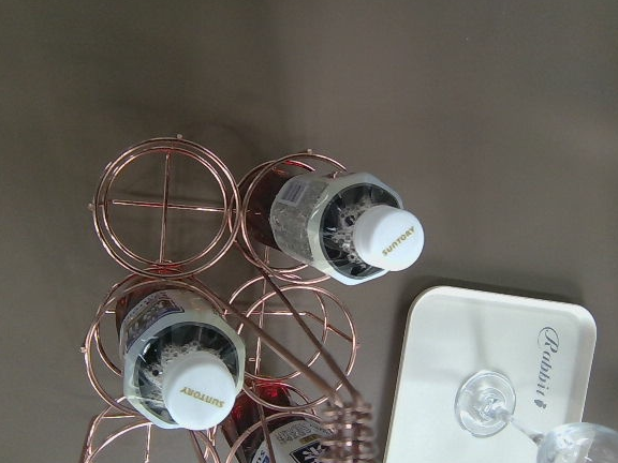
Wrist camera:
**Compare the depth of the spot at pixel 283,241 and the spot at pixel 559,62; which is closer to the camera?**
the spot at pixel 283,241

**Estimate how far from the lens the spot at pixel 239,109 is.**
43.7 cm

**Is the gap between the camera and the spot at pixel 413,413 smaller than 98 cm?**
yes

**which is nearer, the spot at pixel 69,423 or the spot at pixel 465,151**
the spot at pixel 69,423

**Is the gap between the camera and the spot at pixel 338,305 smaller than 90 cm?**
yes

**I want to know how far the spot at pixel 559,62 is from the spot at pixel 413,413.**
38.8 cm

